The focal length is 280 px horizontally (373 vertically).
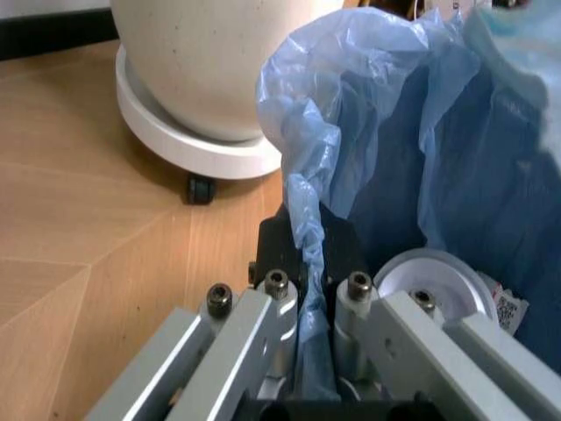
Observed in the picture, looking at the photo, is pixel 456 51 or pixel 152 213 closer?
pixel 456 51

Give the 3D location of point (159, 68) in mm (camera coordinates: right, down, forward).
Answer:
(-181, -163, 431)

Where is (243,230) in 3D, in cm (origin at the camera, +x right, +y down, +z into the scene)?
(-7.0, 2.8, 56.4)

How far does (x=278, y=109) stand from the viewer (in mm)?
118

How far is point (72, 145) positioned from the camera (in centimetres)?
54.1

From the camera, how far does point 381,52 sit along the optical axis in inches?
4.71

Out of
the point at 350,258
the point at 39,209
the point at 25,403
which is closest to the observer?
the point at 350,258

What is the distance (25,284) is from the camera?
396 millimetres

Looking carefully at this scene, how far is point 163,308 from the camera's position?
0.438 meters

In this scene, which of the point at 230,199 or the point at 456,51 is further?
the point at 230,199

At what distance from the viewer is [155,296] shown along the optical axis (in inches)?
17.47

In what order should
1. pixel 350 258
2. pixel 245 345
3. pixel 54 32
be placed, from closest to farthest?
pixel 245 345 < pixel 350 258 < pixel 54 32

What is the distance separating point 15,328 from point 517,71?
0.545m

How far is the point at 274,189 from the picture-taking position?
2.122 feet

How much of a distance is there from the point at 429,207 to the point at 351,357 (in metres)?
0.148

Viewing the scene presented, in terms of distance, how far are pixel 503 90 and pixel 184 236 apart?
0.471 metres

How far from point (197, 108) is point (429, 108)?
1.243 ft

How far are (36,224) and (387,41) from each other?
54.1 cm

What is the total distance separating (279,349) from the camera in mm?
94

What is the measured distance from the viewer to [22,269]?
405 millimetres

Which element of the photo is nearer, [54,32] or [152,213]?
[152,213]

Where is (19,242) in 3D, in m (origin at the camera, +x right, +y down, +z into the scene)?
(-0.389, 0.035, 0.422)

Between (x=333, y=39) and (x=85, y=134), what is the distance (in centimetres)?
60.9
